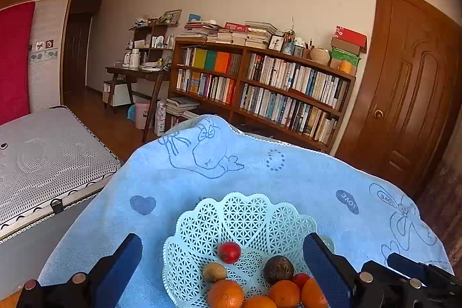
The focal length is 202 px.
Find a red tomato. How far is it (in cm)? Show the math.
Location: (229, 252)
Endpoints: (217, 253), (241, 253)
Size in the image = 241 − 217 = 24 px
True size ≈ 3.0 cm
Depth = focal length × true size ÷ size in the image = 202 × 3.0 ÷ 24 = 25.2 cm
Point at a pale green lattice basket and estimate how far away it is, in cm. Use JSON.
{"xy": [242, 213], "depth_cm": 28.1}
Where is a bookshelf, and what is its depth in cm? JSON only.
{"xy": [266, 86], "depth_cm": 136.4}
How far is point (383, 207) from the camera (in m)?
0.42
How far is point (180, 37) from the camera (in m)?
1.56
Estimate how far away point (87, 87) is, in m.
3.85
